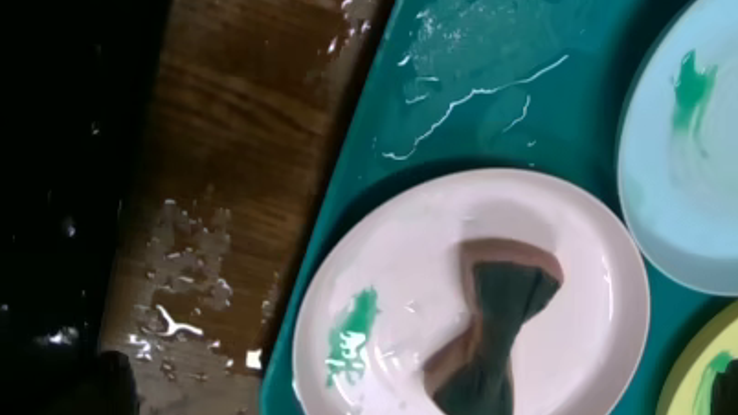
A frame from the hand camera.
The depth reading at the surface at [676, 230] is 0.310 meters.
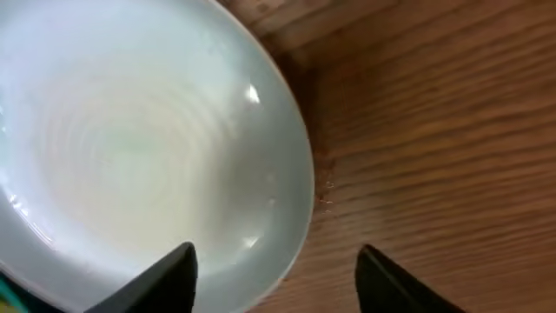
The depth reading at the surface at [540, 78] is 0.128 meters.
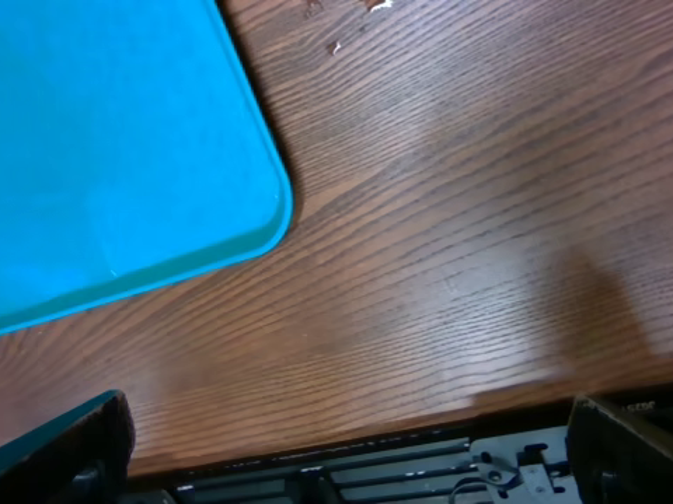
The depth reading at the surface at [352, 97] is 0.274 meters.
